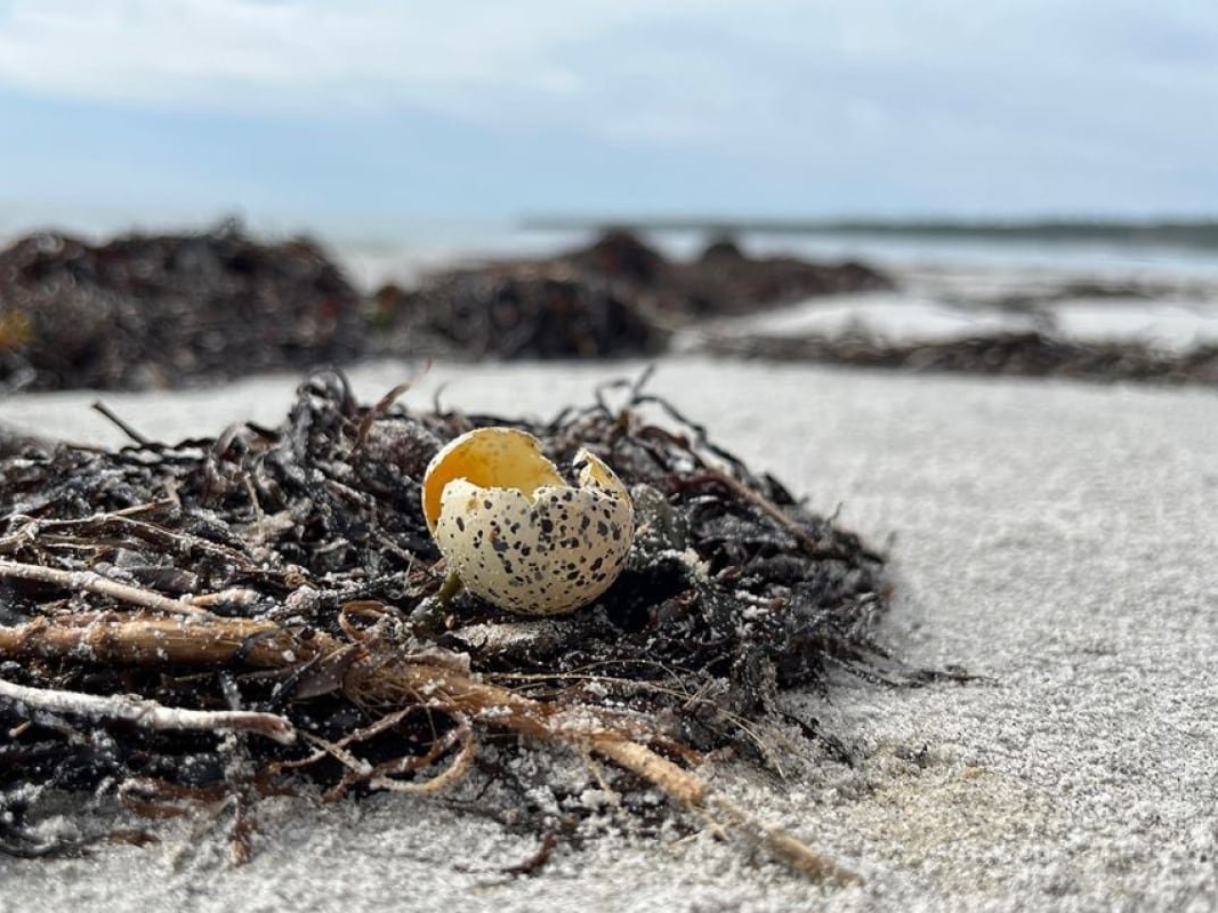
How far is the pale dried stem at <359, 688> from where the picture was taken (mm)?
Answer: 257
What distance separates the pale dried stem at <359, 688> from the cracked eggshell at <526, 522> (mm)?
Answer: 33
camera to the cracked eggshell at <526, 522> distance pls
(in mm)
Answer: 266
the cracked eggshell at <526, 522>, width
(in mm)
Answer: 30
